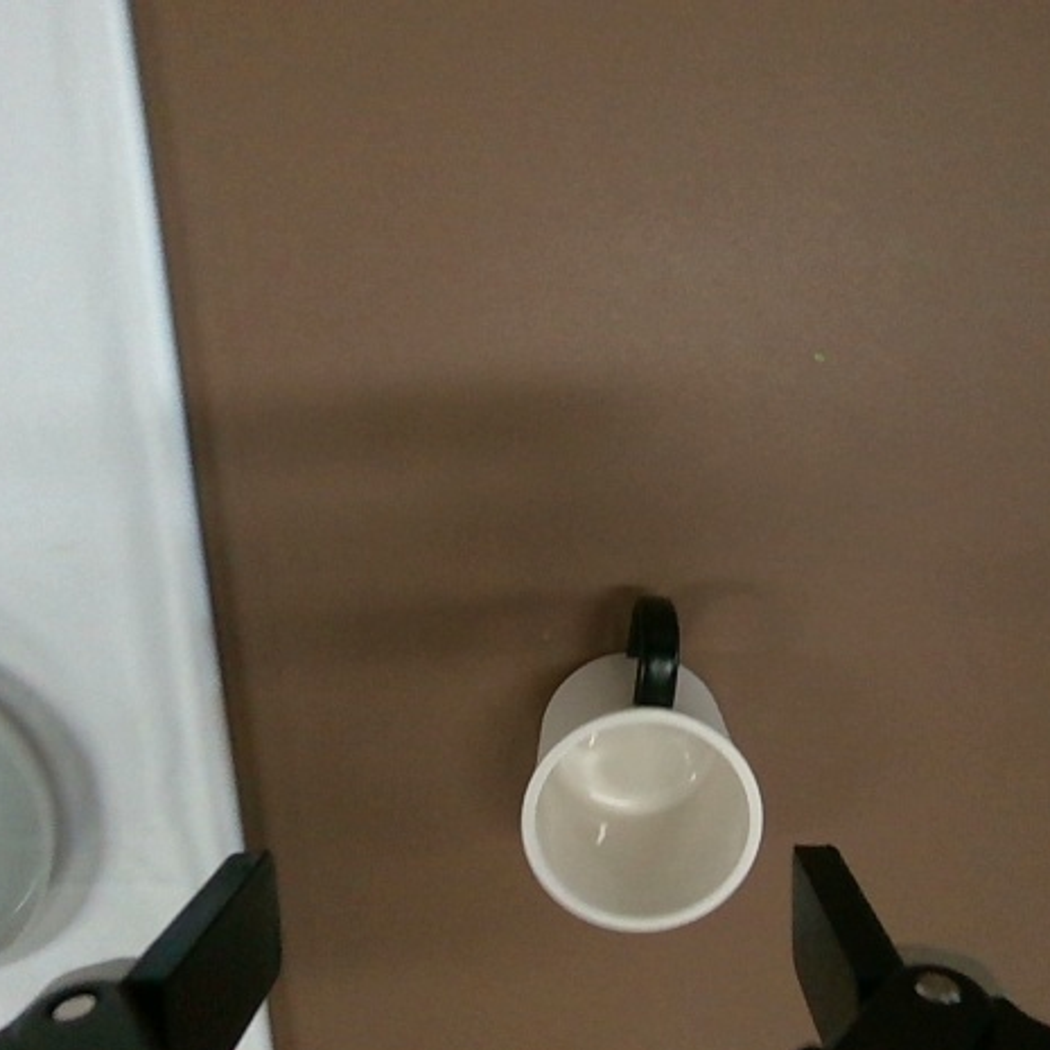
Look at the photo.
1. Ignoring left and right, is the white mug up or down from the handle in the picture?
Down
2. Is the white mug too wide for fingers limited to a 15 centimetres opening? Yes or no?
No
